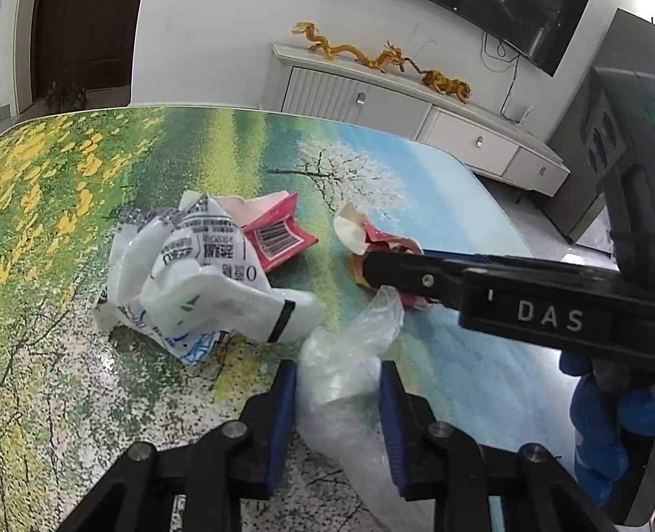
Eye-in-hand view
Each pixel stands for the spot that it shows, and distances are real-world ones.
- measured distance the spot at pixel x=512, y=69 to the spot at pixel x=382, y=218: 177 cm
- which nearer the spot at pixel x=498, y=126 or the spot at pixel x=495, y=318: the spot at pixel x=495, y=318
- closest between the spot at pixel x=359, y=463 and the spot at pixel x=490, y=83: the spot at pixel x=359, y=463
